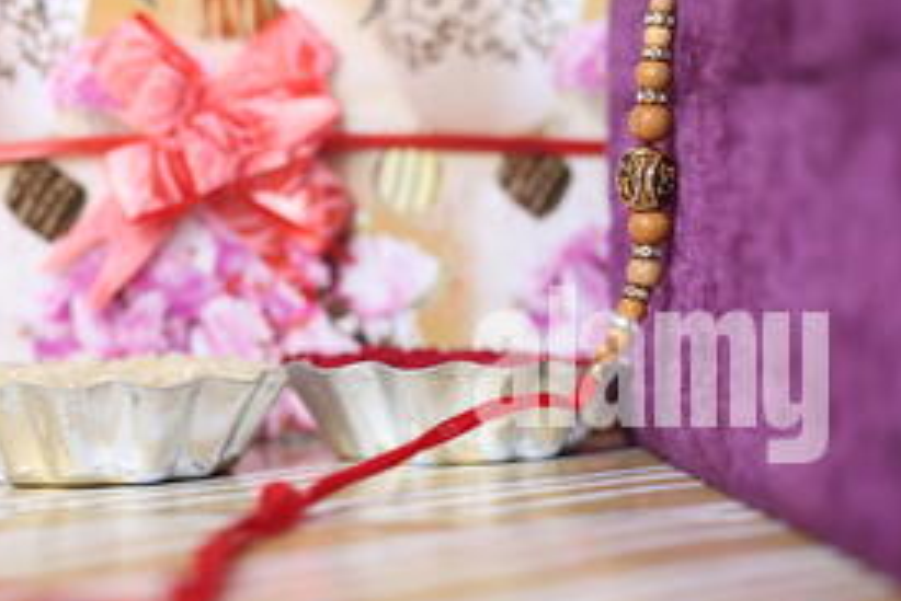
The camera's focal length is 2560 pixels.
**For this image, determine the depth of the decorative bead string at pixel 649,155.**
20.8 in.

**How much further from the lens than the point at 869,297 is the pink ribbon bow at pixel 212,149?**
6.7 in.

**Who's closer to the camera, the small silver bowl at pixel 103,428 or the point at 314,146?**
The small silver bowl at pixel 103,428.

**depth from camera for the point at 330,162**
24.1 in.

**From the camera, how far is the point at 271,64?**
23.8 in.

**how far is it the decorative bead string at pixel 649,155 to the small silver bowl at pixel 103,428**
4.9 in.

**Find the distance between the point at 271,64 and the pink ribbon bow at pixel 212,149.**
1.0 in.

